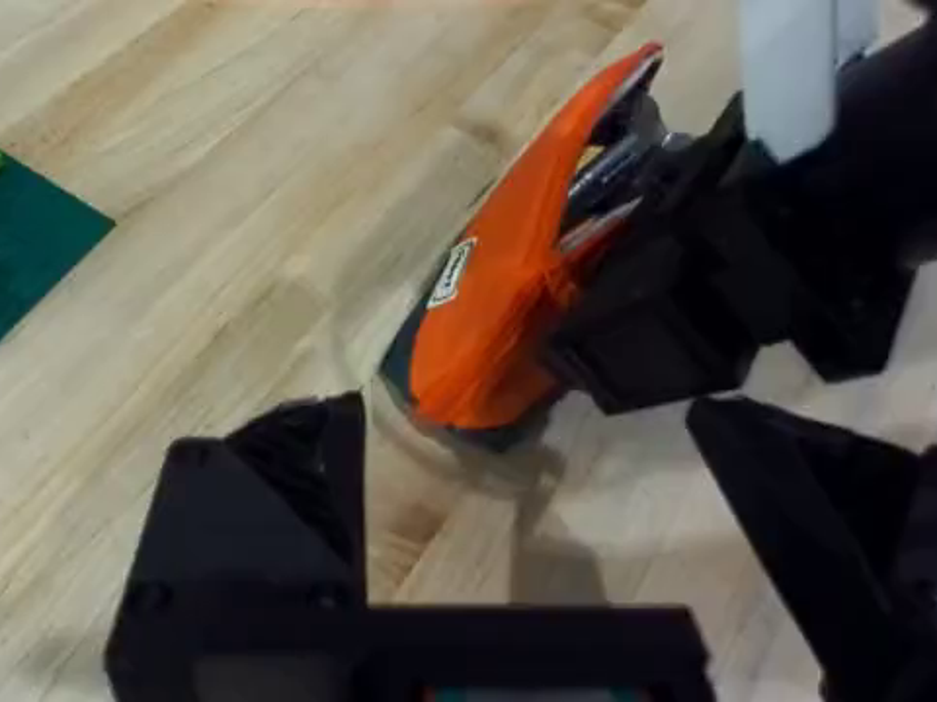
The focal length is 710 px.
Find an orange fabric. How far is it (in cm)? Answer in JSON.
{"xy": [479, 377], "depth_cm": 30.0}
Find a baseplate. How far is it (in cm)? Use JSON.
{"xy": [45, 227], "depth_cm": 37.2}
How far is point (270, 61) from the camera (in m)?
0.44
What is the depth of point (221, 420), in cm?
34.3
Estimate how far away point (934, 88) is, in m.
0.16
